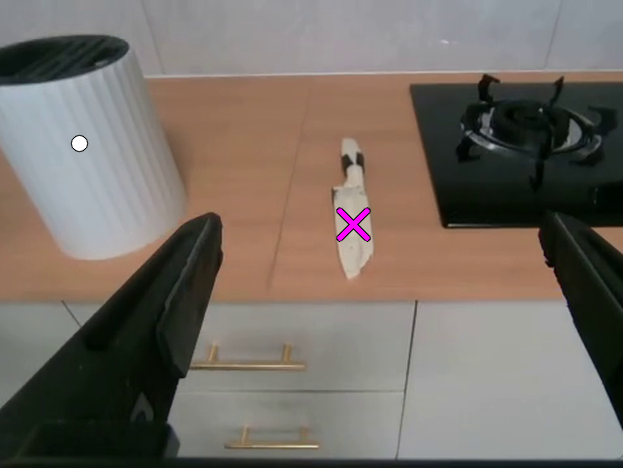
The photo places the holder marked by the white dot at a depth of 15.1 inches.
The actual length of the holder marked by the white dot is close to 9.4 inches.
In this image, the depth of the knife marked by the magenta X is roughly 19.2 inches.
